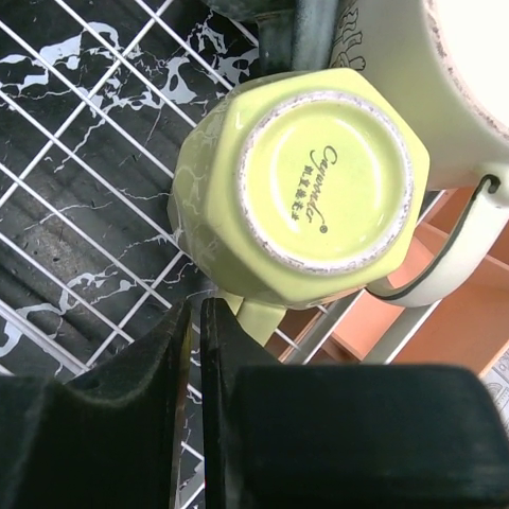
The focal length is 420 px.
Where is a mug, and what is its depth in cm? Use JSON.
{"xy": [300, 180], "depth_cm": 10.6}
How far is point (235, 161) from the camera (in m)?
0.10
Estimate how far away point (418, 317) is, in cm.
16.9
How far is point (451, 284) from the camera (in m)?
0.15
